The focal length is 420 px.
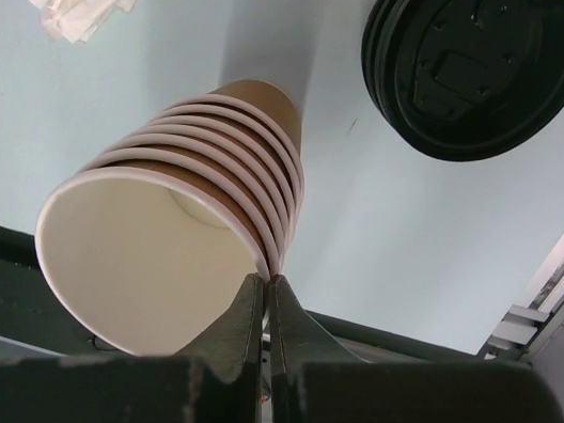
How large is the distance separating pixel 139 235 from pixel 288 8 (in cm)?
16.2

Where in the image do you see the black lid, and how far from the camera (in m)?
(480, 63), 0.201 m

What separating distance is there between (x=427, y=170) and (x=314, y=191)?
80mm

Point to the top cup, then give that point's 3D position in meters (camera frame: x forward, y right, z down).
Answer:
[138,261], at (0.184, -0.064, 0.022)

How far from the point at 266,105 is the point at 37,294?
343mm

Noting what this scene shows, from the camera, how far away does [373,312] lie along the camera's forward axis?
36.1 cm

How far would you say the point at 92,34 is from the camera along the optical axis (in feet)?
0.911

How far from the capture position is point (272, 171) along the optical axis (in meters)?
0.157

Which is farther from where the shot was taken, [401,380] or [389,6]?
[389,6]

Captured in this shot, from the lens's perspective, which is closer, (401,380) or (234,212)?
(401,380)

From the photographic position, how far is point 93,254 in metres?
0.171

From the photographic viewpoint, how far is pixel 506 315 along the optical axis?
1.171 ft

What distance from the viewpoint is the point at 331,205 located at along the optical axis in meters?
0.315

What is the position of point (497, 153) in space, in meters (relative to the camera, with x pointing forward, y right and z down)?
(0.207, 0.105, -0.028)

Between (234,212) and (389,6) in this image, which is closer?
(234,212)

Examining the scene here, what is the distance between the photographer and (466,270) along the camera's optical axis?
1.067 ft

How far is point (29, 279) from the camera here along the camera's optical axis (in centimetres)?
40.8

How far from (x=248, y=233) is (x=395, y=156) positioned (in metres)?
0.184

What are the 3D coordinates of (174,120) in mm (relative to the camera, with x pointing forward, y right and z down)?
(162, -42, -35)
